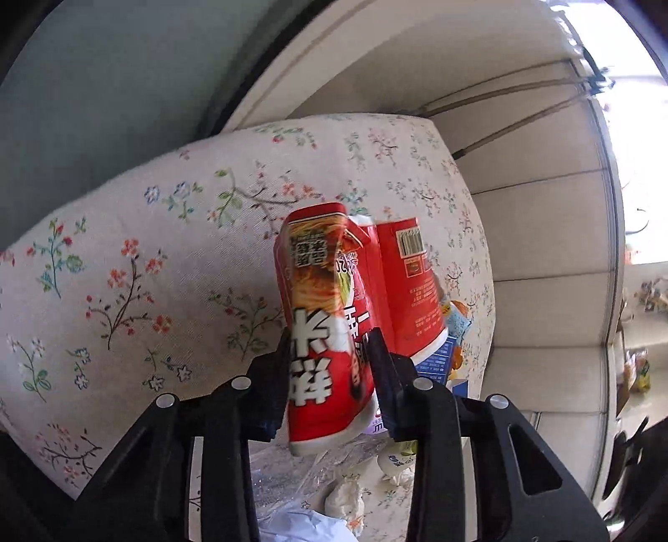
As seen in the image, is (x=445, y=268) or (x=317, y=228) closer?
(x=317, y=228)

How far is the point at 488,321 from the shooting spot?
48.2 centimetres

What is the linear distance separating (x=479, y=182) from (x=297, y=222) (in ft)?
3.266

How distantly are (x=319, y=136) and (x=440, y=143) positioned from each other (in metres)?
0.281

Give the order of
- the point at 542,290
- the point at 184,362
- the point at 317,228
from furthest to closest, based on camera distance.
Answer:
the point at 542,290
the point at 184,362
the point at 317,228

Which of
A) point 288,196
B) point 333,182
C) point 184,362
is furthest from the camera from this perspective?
point 333,182

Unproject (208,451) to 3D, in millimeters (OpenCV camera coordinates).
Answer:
(-31, 44, 46)

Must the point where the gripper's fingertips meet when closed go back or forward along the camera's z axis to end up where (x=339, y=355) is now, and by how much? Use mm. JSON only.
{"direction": "back", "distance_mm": 41}

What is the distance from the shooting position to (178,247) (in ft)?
0.442

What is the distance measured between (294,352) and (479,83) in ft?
3.298

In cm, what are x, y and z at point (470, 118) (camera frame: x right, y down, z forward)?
(50.2, -56.7, 72.2)

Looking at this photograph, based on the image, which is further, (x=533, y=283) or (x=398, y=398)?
(x=533, y=283)

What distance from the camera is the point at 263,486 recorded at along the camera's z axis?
15.3 cm

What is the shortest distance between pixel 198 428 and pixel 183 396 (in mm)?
89

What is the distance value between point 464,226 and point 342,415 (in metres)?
0.388

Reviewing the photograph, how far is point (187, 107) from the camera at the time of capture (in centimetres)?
14.7

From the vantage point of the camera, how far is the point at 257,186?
0.170m

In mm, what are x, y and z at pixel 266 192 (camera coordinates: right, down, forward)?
(-48, -57, 174)

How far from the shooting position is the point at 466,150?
648 mm

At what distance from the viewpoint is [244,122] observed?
0.603 ft

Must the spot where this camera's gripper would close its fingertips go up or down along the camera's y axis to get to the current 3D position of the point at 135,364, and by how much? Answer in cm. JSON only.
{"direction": "down", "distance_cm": 2.0}

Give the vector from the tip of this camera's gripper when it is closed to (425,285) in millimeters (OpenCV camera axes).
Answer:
(55, -27, 17)

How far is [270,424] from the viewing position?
64mm

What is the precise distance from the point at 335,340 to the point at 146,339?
0.375 feet

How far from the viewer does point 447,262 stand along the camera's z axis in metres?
0.341

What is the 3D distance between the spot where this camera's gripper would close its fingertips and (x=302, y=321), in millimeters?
41

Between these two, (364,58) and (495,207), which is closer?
(364,58)
